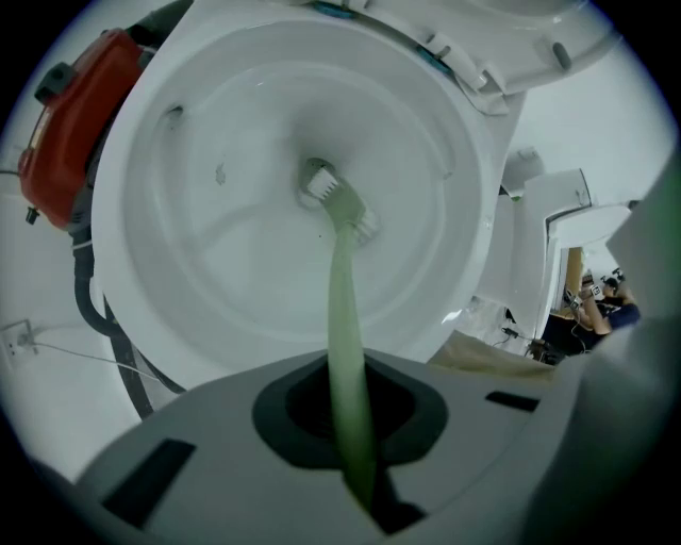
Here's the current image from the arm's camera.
Estimate how far from the lens the pale green toilet brush @ column 343, row 319 is. I need it in centimeters. Answer: About 10.0cm.
Work out whether the point at column 226, row 275 or the point at column 276, row 379 is the more distant one. Answer: The point at column 226, row 275.
Figure out whether the bowl @ column 213, row 266 or the point at column 315, row 367 is nearer the camera. Answer: The point at column 315, row 367.
